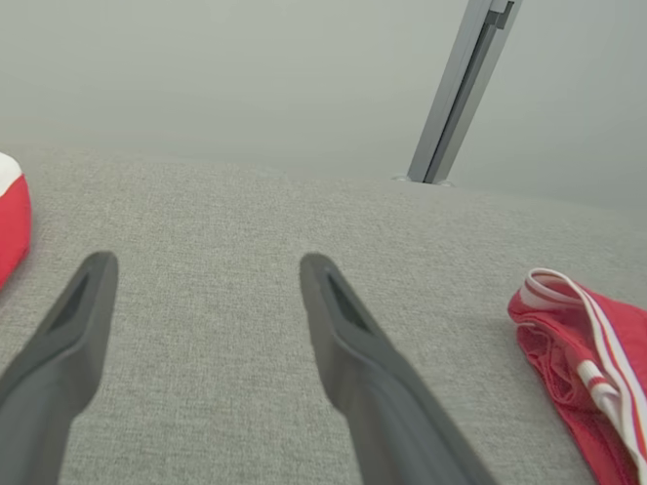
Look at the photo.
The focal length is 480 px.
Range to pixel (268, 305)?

Around 0.265 m

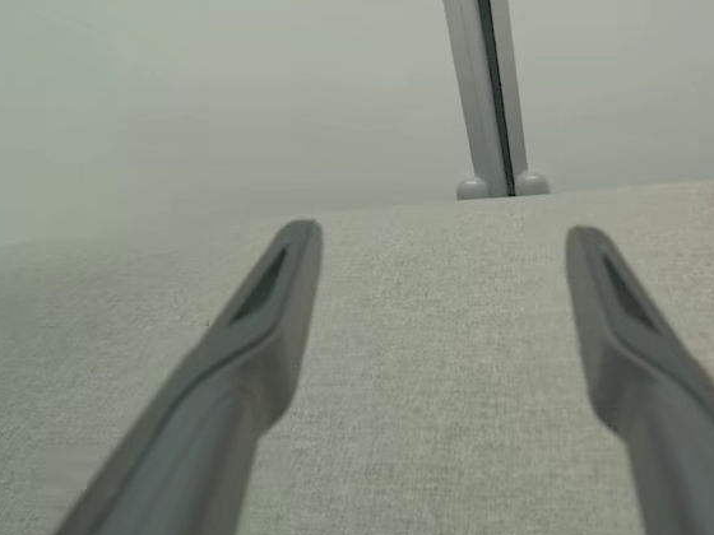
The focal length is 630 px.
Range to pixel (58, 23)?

Around 0.770 m

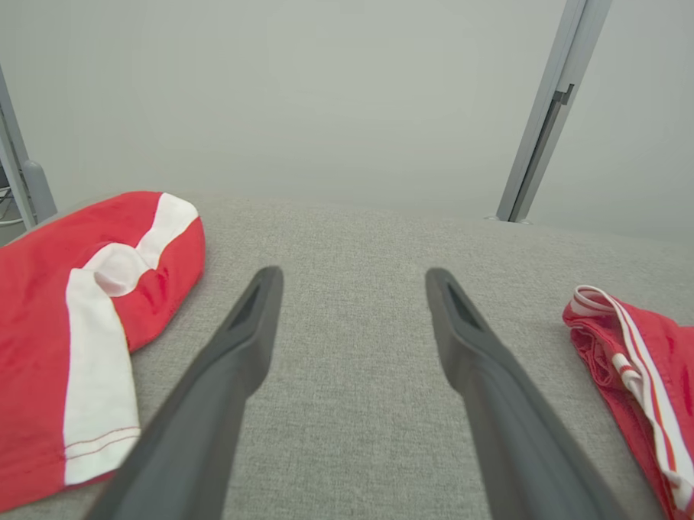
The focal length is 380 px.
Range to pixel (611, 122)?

Around 0.624 m

